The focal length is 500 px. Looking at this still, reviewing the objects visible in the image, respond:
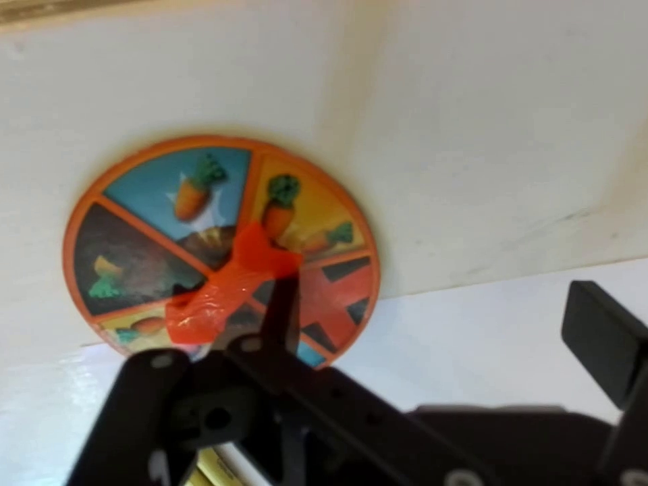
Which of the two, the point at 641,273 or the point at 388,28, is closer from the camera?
the point at 388,28

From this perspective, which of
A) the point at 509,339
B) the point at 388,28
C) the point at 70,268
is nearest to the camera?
the point at 388,28

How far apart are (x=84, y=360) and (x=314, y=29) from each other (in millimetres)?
135

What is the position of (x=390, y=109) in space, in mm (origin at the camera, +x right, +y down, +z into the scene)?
(18, -36, 134)

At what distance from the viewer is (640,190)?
0.15 meters

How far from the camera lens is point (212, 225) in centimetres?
14.7

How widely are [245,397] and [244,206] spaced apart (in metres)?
0.06

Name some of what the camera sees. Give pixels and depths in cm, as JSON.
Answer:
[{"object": "round game spinner", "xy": [212, 244], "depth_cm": 15.1}]

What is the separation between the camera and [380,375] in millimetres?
192

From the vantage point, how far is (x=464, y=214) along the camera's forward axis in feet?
0.51

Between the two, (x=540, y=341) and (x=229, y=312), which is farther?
(x=540, y=341)

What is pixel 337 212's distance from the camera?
0.486ft

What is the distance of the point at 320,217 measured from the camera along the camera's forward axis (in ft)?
0.49

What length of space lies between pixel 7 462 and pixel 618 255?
246mm

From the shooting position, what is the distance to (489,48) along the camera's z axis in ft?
0.42

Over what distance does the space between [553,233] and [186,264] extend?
11.8cm

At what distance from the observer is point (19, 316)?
16.3 cm

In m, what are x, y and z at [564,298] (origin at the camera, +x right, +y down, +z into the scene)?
(0.087, 0.020, 0.176)
